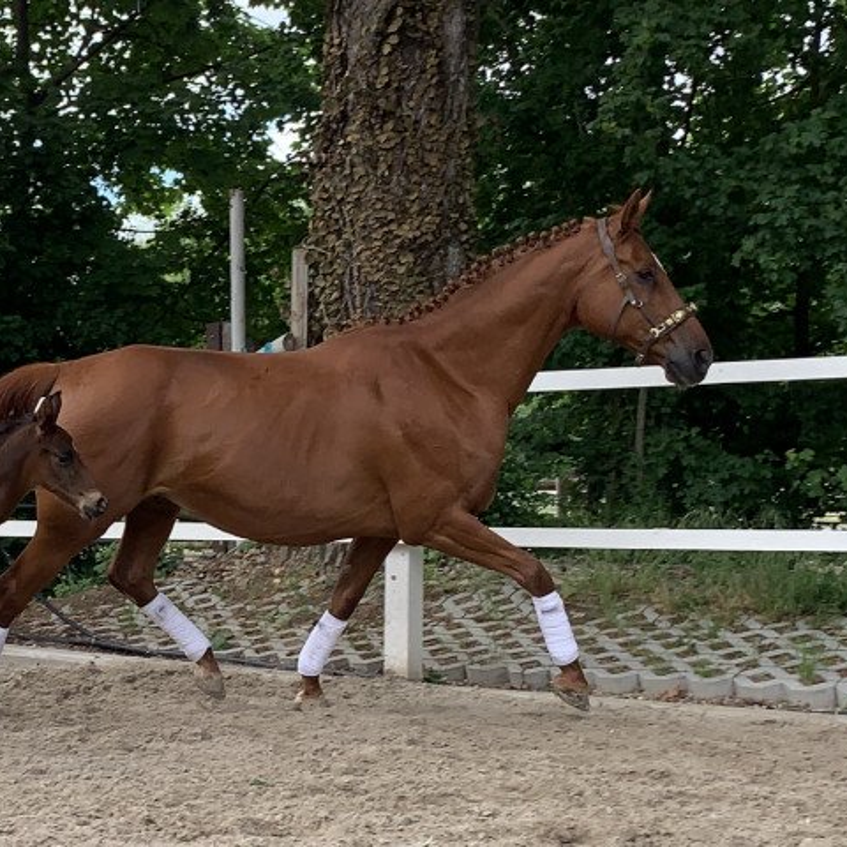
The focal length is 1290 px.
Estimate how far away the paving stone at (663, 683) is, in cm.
623.4
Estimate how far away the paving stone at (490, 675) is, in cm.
666.8
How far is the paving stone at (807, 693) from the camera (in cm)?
584.0
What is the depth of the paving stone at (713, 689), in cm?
610.5
